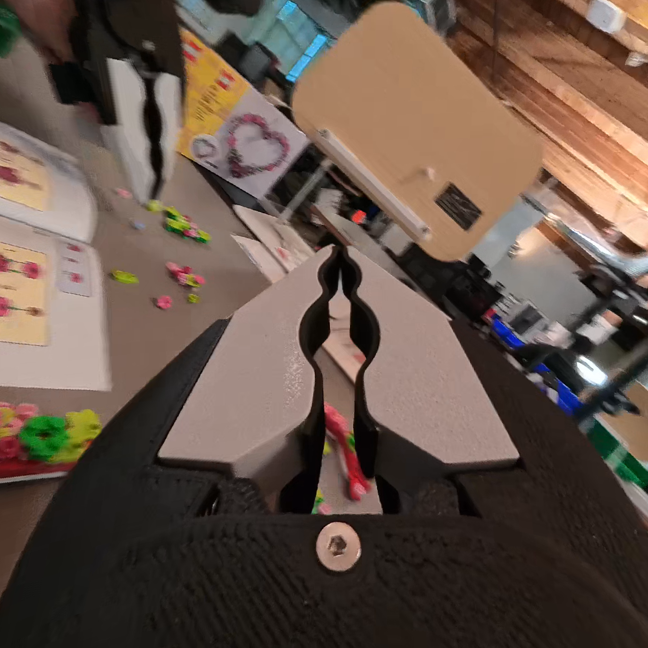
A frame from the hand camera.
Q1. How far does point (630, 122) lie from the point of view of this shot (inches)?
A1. It's roughly 136.2 in from the lens.

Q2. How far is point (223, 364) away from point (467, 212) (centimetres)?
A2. Somewhere around 53.6 cm.

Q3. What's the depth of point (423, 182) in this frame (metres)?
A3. 0.526 m.

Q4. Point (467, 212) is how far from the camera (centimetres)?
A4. Around 53.5 cm.

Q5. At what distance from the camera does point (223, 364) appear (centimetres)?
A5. Roughly 8.6 cm.

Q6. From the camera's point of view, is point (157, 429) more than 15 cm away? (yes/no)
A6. No.

